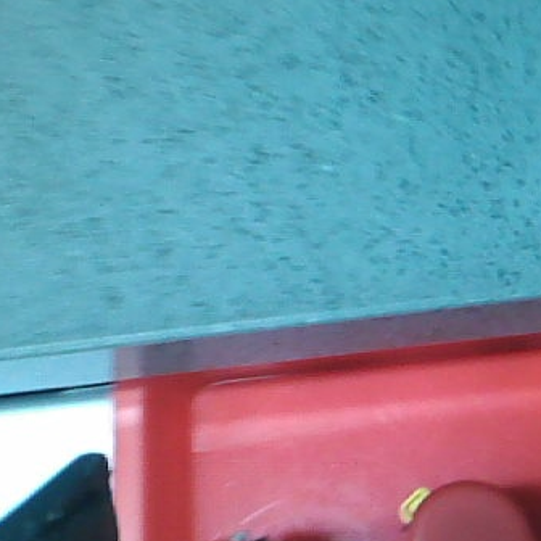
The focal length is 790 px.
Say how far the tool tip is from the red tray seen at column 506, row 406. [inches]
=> approximately 8.2 inches
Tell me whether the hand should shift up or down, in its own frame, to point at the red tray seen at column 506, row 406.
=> down
